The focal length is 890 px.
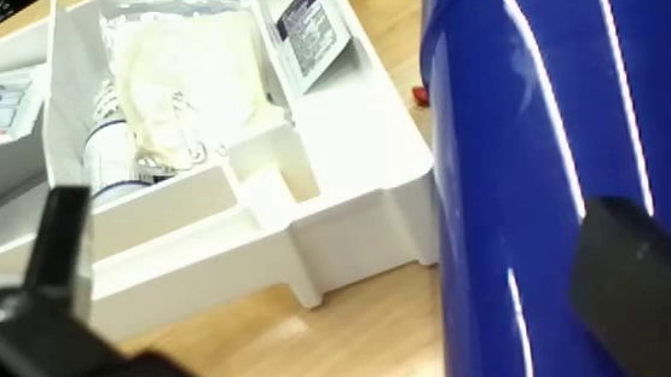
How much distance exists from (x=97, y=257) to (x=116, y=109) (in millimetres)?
80

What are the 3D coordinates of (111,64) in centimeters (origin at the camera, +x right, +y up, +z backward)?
(-9.5, 5.3, -36.8)

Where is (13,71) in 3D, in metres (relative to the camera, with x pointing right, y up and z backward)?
(-0.153, 0.055, -0.402)

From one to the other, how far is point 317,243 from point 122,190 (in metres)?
0.087

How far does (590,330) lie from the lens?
0.172 m

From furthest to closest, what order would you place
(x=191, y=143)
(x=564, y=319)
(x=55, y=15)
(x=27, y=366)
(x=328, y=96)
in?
(x=55, y=15), (x=328, y=96), (x=191, y=143), (x=564, y=319), (x=27, y=366)

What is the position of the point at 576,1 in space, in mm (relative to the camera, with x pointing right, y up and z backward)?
(51, 41, -203)

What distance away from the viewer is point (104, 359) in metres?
0.096

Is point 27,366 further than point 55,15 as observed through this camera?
No

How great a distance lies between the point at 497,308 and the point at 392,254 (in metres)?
0.084

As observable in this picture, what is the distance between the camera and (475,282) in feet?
0.638

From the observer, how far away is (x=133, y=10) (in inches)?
15.68

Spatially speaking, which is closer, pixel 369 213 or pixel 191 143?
pixel 369 213

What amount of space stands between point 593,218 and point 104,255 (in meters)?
0.174

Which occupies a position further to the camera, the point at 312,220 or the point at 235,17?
the point at 235,17

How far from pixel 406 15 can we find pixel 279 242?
0.167m

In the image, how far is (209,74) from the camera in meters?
0.343

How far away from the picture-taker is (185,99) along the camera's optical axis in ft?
1.099

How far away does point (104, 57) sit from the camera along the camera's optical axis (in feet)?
1.262

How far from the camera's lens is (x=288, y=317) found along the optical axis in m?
0.293

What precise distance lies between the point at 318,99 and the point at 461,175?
0.505ft

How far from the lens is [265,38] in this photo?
0.342m

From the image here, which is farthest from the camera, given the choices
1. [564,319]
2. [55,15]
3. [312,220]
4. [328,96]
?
[55,15]
